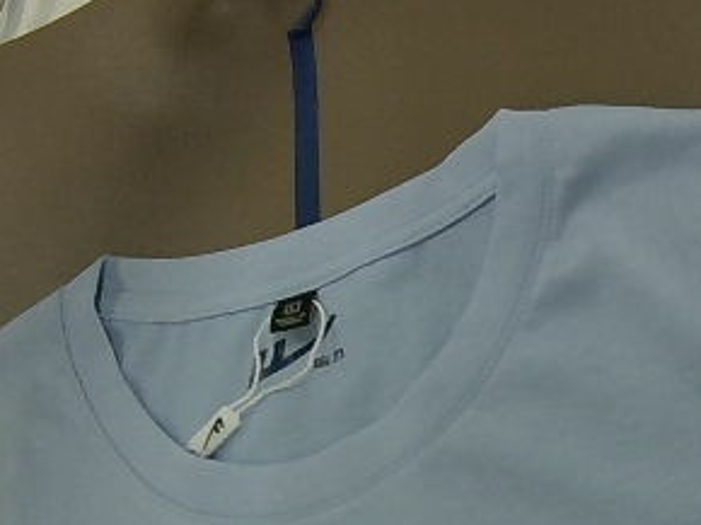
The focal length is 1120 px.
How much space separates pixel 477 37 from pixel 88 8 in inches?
7.58

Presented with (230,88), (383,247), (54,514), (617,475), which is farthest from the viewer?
(230,88)

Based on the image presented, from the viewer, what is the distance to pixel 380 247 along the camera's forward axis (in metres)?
0.369

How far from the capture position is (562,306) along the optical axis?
325mm

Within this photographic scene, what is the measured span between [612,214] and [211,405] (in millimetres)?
149

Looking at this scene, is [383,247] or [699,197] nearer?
[699,197]

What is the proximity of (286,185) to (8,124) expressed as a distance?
0.509ft

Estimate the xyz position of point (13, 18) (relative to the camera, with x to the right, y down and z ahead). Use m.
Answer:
(-0.200, -0.147, 0.712)

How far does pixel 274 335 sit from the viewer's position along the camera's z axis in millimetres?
379

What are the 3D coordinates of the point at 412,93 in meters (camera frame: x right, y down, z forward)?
(0.021, -0.058, 0.388)

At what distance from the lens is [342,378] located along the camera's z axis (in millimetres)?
358

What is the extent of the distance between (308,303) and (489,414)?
80 mm

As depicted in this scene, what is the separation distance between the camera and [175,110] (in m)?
0.446

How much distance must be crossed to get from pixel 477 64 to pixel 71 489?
0.202 m

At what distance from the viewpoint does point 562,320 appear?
32.3 cm

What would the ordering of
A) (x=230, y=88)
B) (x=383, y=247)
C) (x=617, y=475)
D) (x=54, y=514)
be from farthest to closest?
(x=230, y=88) > (x=54, y=514) > (x=383, y=247) > (x=617, y=475)

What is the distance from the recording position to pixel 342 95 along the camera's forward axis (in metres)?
0.405

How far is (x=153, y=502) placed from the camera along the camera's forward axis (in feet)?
1.238

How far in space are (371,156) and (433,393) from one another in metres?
0.093

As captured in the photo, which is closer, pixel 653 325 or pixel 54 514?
pixel 653 325

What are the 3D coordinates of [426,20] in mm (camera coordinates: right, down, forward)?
(27, -85, 397)

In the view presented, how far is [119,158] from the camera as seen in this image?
0.453m

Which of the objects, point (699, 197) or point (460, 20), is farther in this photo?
point (460, 20)
